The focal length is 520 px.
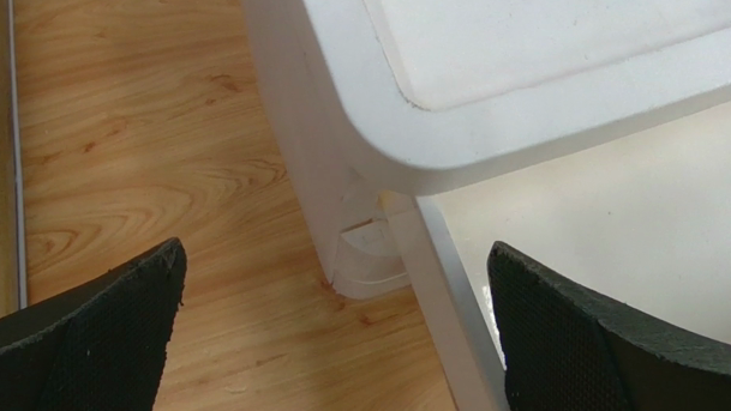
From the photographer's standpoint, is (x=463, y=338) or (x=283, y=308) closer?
(x=463, y=338)

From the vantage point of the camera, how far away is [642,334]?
8.5 centimetres

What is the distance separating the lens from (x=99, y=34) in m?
0.405

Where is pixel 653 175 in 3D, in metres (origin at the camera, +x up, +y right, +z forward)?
(0.013, 0.124, 0.228)

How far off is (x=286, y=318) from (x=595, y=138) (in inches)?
10.13

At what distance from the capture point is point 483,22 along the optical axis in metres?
0.150

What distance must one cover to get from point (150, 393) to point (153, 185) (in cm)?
28.0

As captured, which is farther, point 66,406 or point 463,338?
point 463,338

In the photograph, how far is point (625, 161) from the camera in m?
0.228

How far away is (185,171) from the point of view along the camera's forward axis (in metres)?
0.378

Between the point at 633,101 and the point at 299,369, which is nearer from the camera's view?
the point at 633,101

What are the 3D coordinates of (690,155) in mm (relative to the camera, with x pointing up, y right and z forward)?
(22, 142, 232)

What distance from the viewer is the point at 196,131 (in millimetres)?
388

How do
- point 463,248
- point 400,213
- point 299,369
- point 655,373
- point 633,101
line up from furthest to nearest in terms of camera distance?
point 299,369, point 463,248, point 400,213, point 633,101, point 655,373

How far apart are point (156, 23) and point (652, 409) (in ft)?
1.436

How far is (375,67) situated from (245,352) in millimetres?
267

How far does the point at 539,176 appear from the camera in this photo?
0.727 ft

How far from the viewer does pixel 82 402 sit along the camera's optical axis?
8.8cm

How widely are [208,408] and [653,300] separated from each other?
0.264 metres

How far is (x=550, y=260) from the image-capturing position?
0.706 feet

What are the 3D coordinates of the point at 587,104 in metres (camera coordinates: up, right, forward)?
(0.027, 0.058, 0.138)

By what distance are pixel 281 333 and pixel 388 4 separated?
0.847ft

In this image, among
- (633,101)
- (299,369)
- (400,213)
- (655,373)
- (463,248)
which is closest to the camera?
(655,373)
